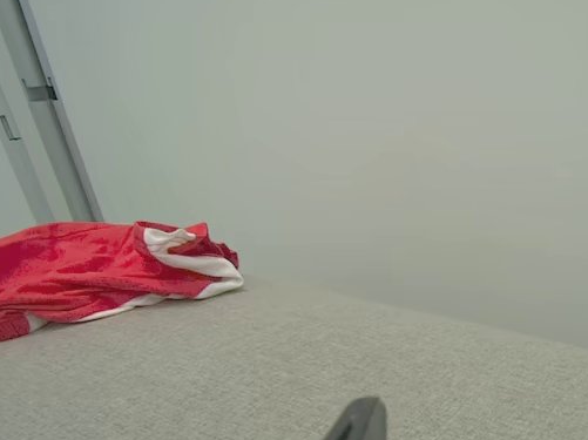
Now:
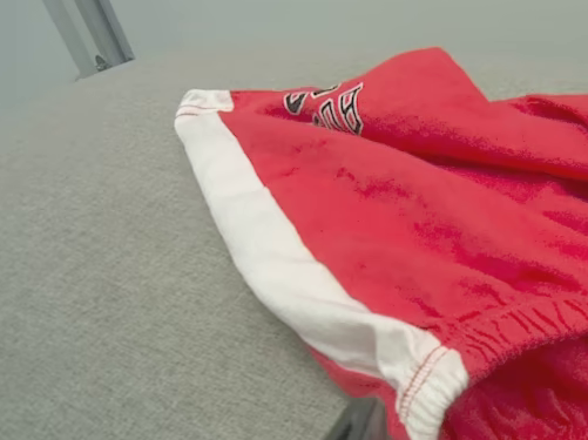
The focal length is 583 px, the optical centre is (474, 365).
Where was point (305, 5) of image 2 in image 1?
[278, 218]
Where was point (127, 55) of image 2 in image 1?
hidden
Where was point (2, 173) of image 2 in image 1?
out of view
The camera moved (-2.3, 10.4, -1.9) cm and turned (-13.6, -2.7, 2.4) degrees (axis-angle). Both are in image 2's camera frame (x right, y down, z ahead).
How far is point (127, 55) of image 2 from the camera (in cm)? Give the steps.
Match in image 1: hidden, so can't triangulate
Estimated depth ≈ 98.9 cm
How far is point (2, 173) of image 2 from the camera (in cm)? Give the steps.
Match in image 1: out of view, so can't triangulate
Estimated depth ≈ 34.6 cm
